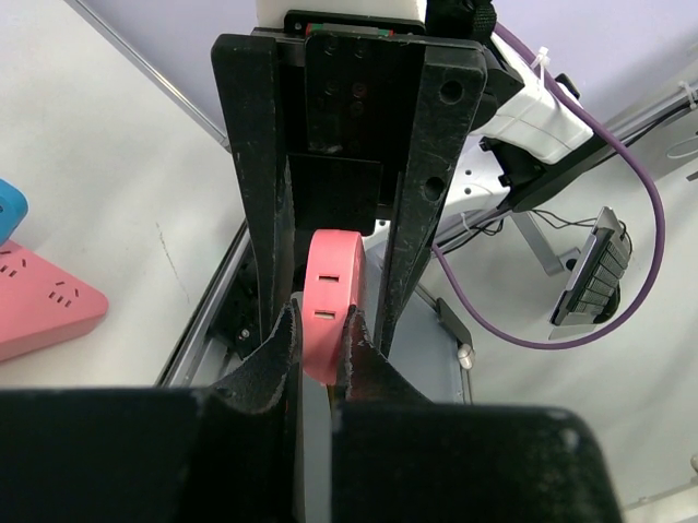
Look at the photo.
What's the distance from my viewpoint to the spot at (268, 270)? roughly 162 mm
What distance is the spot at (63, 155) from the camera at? roughly 430 mm
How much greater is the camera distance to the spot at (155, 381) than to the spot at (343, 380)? roughly 302 mm
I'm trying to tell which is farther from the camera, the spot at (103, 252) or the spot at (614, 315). the spot at (614, 315)
